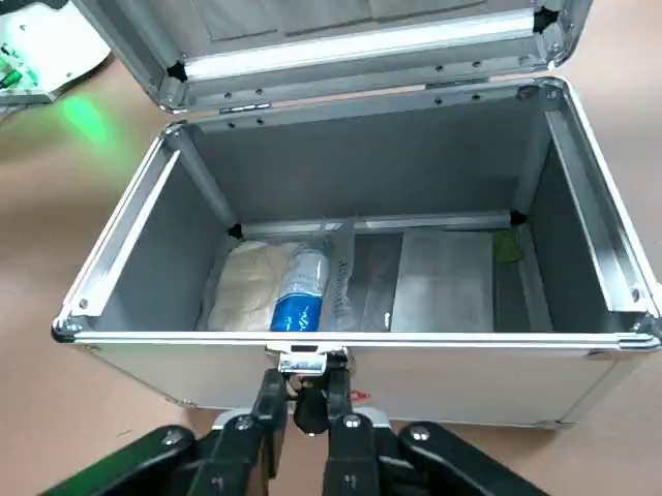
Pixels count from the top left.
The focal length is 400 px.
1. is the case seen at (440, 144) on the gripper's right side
Yep.
